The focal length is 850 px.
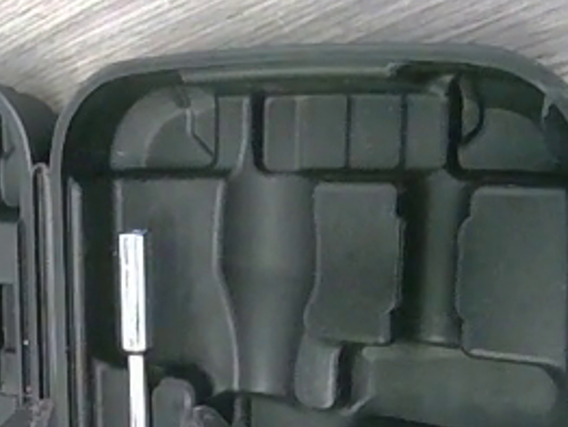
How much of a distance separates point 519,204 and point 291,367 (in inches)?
2.91

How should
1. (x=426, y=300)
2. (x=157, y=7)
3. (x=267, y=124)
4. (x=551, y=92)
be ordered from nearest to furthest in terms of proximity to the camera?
(x=551, y=92) → (x=426, y=300) → (x=267, y=124) → (x=157, y=7)

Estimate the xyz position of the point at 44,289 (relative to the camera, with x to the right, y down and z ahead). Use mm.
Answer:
(-73, 23, 252)

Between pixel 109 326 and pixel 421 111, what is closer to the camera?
pixel 421 111

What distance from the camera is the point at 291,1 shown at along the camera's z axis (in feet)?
0.795

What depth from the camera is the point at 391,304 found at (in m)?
0.210

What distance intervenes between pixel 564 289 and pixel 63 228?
135mm

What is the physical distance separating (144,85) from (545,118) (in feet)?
0.336

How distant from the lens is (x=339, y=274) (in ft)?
0.706

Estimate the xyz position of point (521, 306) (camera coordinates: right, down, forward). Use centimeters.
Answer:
(5.1, 2.1, 19.7)

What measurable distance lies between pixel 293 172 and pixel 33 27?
0.358ft

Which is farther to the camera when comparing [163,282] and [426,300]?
[163,282]

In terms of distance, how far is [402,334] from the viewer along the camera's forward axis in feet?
0.708

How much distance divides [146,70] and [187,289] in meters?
0.062

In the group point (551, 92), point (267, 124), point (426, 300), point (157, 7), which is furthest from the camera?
point (157, 7)

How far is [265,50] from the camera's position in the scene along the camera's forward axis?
214mm

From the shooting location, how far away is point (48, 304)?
25.0cm

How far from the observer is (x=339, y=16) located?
237 mm

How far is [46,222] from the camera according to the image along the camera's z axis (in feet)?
0.816

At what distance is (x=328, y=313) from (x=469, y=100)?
0.061 meters

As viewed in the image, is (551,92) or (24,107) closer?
(551,92)

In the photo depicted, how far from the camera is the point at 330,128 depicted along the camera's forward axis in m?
0.231

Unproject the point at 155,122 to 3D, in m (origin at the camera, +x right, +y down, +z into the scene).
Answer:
(-0.038, -0.027, 0.255)
